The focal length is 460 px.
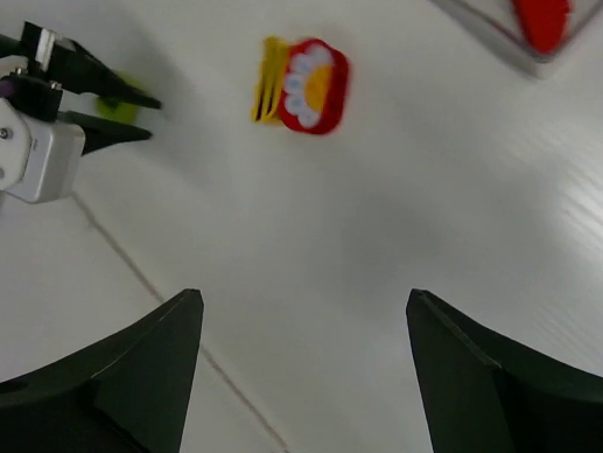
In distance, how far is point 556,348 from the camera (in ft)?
0.933

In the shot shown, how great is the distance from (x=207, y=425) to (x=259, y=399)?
0.213 feet

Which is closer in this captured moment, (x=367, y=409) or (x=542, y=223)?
(x=542, y=223)

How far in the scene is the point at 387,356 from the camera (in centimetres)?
33.7

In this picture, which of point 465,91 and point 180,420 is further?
point 465,91

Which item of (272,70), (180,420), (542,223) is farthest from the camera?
(272,70)

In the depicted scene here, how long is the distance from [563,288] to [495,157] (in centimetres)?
9.3

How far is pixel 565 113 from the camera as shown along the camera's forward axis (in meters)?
0.272

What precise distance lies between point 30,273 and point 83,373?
506 millimetres

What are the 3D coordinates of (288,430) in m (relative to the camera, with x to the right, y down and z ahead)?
(-0.011, 0.171, 0.383)

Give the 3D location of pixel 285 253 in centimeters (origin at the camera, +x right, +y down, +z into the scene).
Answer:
(-1.3, 2.2, 36.9)

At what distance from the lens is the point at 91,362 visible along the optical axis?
87 mm

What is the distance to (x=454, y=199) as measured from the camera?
0.306 metres

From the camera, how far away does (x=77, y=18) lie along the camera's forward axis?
1.479 feet

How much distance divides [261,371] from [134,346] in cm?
31.0

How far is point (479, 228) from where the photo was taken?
300 millimetres

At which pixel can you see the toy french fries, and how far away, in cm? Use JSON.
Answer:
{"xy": [302, 86], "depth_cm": 32.0}

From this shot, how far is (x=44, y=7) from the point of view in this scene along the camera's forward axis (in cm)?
47.0
